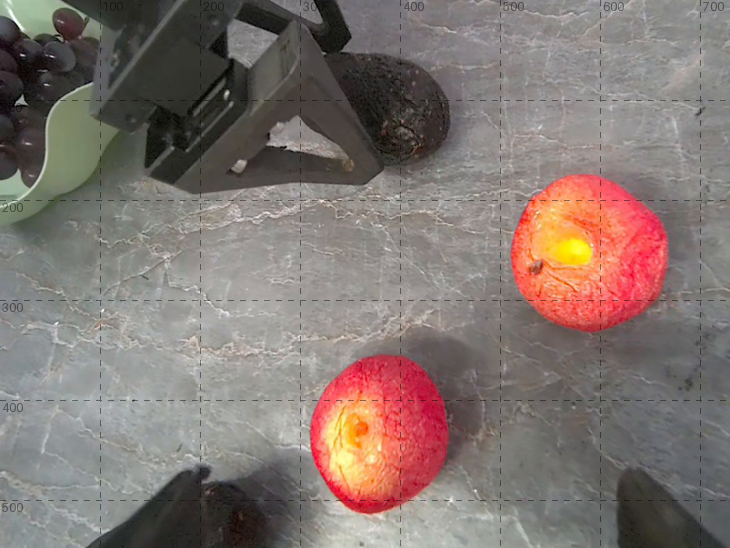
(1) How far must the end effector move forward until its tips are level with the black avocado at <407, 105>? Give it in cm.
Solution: 14.9
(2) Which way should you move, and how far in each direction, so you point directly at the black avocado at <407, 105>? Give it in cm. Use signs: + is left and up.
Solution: [-0.2, 3.7]
